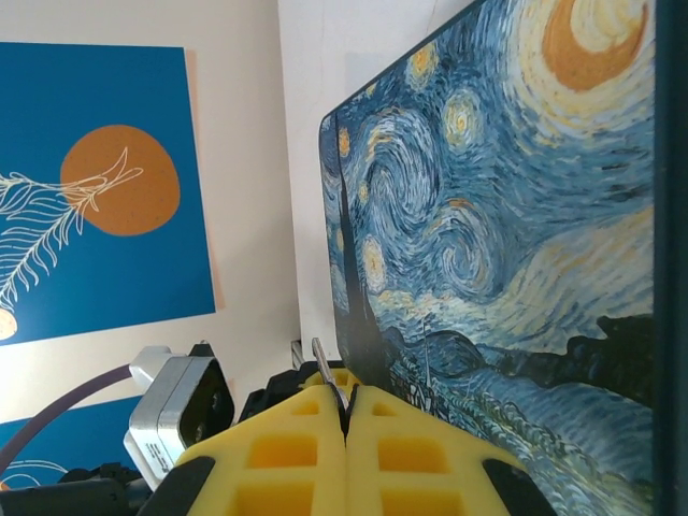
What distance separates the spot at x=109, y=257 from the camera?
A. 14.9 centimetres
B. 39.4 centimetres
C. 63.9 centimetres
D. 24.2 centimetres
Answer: C.
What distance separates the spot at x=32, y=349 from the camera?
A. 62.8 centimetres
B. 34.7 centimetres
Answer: A.
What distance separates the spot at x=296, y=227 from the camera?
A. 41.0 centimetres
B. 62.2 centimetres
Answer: B.
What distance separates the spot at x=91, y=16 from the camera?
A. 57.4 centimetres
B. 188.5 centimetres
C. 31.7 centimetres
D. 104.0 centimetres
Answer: A.
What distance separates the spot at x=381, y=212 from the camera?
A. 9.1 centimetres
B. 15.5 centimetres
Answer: B.
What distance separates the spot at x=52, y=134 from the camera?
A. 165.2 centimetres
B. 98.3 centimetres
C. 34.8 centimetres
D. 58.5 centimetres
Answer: D.
